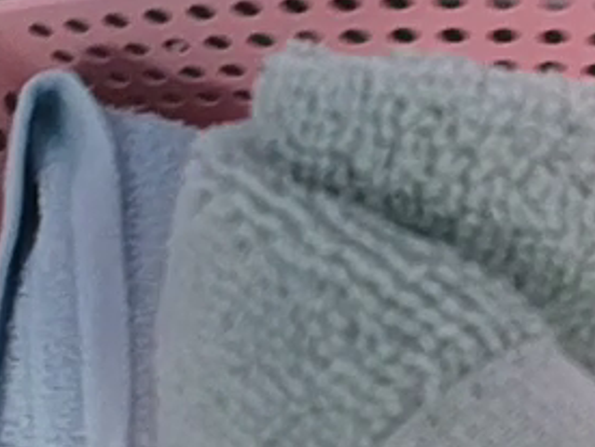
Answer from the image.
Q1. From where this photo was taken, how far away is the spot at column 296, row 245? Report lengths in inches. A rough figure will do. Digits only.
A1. 3

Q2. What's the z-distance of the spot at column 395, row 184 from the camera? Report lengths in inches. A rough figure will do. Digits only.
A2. 3

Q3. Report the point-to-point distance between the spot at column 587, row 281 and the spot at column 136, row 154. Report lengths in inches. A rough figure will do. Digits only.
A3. 7

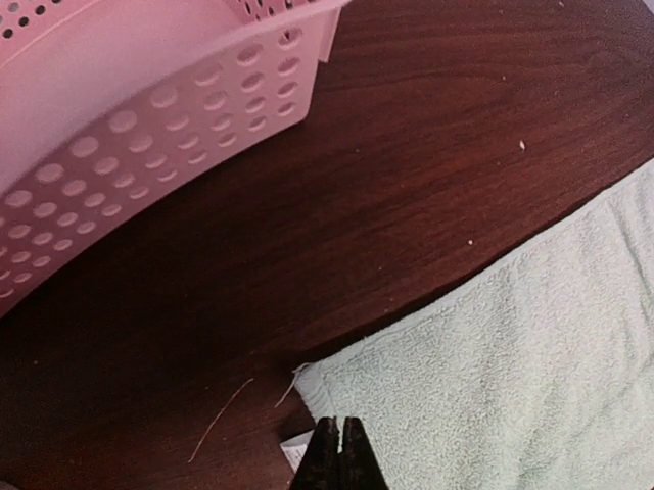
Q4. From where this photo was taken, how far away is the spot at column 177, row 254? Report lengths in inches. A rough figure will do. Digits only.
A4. 6

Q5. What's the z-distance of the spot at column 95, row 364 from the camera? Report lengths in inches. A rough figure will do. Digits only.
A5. 5

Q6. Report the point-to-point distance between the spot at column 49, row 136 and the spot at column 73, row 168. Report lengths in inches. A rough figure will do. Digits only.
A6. 4

